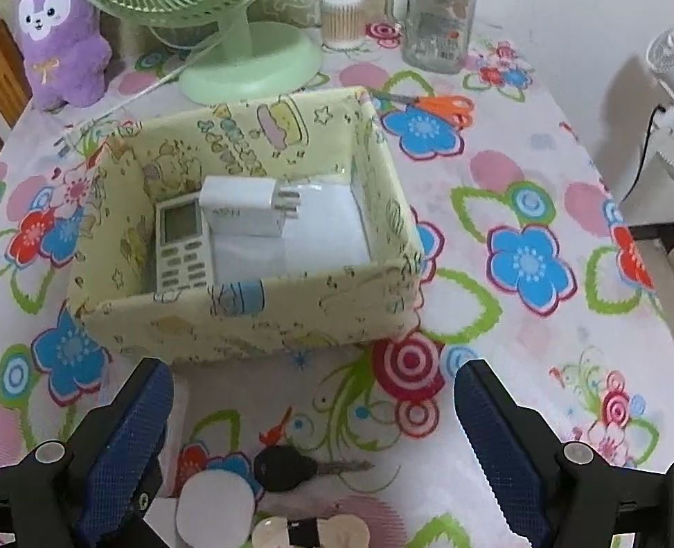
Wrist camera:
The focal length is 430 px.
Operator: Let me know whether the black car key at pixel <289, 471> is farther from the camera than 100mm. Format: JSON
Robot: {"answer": true}
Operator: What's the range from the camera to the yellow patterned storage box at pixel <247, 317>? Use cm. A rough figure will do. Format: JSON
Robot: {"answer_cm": 22}
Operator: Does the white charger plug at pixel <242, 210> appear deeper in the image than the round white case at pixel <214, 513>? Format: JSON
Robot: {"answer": true}
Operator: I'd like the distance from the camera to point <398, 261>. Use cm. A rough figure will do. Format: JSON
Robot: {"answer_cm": 21}
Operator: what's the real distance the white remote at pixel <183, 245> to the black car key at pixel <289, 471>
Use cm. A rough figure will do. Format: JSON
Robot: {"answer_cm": 18}
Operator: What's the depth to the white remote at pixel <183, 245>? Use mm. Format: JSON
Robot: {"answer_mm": 305}
